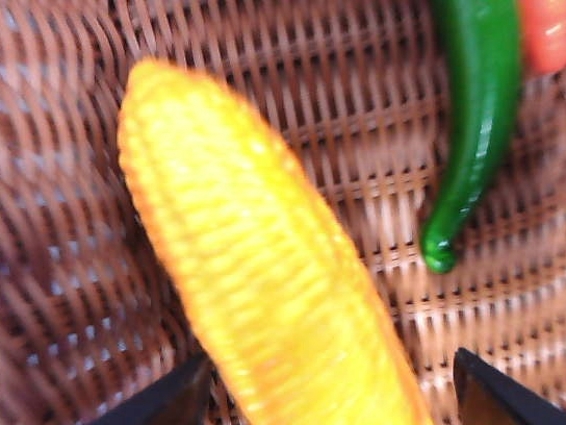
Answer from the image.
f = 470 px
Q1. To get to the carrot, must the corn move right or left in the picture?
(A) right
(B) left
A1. (A) right

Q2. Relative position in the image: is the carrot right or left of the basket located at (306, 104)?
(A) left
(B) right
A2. (B) right

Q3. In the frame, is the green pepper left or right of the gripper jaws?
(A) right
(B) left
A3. (A) right

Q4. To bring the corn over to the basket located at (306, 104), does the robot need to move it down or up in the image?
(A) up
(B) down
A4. (A) up

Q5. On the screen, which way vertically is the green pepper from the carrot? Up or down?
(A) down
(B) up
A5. (A) down

